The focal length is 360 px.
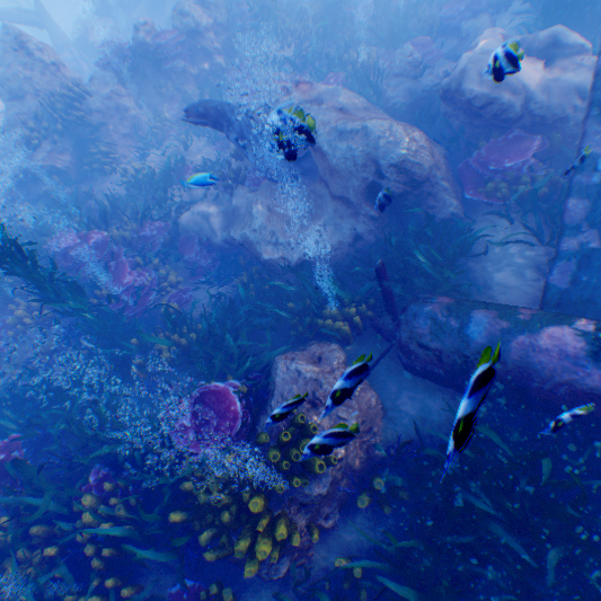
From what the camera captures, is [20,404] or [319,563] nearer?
[319,563]

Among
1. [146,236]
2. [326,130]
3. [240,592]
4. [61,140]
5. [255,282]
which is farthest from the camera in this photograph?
[61,140]

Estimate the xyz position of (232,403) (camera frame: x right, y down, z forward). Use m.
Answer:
(-1.02, 1.51, 5.33)

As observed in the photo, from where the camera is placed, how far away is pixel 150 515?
4.77 m

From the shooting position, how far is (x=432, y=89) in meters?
10.2

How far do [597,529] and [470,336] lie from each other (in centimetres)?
261

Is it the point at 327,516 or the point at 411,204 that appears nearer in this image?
the point at 327,516

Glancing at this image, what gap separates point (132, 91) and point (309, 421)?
12789 millimetres

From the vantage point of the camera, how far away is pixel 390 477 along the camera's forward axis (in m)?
5.05

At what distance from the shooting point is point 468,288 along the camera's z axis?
6985 millimetres

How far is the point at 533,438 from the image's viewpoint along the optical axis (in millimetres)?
5204

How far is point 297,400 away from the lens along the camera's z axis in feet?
8.86

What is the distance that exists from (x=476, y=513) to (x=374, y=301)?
4.12 metres

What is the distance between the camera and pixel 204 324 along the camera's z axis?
7732mm

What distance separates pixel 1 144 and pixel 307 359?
16.9 metres

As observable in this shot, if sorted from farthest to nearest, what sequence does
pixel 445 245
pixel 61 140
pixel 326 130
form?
pixel 61 140, pixel 326 130, pixel 445 245

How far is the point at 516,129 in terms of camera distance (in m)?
7.82

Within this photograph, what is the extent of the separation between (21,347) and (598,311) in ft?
39.5

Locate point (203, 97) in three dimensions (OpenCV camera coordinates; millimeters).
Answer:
(-3550, -7382, 12697)

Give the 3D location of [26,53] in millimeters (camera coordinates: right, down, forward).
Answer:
(-8956, -8067, 11024)

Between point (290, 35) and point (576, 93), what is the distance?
1019 centimetres

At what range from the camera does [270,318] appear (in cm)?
794

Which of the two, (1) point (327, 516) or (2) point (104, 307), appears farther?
(2) point (104, 307)
